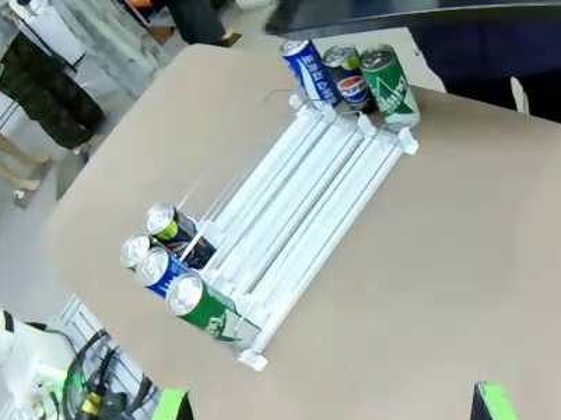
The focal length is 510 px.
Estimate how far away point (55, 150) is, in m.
3.131
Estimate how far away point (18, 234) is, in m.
2.855
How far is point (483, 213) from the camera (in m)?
0.621
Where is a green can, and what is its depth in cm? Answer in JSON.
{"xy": [193, 300], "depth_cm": 54.5}
